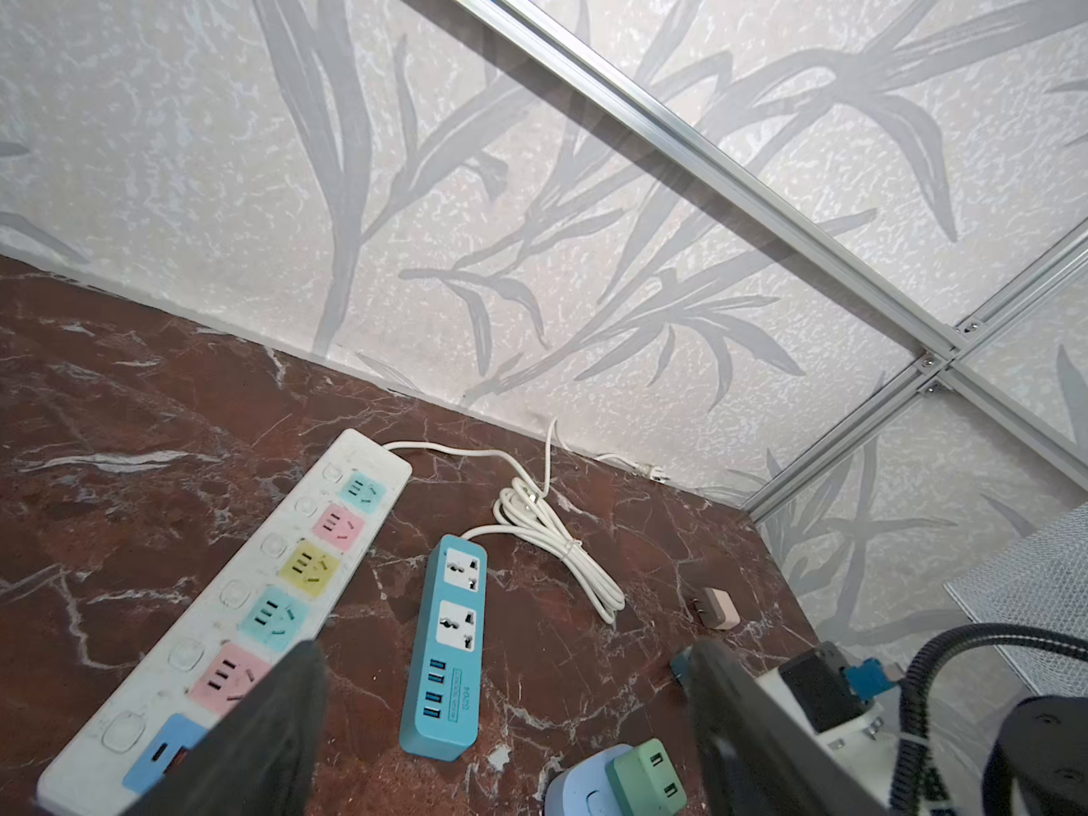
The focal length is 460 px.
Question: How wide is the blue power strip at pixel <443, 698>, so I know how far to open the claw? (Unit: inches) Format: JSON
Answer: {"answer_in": 2.2}

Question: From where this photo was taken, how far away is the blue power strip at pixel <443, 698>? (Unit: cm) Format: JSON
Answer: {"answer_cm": 33.8}

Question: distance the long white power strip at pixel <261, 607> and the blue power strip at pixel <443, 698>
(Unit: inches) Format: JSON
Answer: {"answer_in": 5.7}

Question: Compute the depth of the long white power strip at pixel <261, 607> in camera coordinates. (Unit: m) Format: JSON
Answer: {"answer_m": 0.321}

